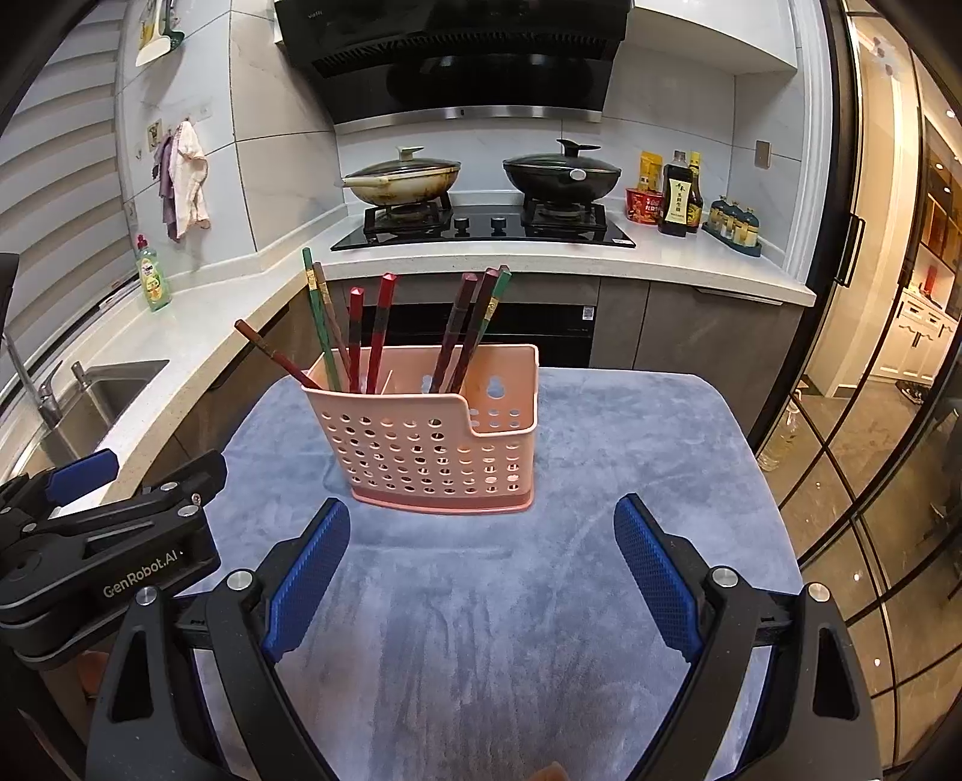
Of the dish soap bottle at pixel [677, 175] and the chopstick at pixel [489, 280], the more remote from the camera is the dish soap bottle.
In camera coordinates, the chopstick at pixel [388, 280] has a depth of 7.7in.
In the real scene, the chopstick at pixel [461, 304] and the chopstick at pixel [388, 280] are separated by 1.7in, point to point.
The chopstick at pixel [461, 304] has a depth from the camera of 7.7in.
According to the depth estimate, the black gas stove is 36.5in from the camera.
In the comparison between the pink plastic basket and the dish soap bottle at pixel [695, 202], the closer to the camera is the pink plastic basket.
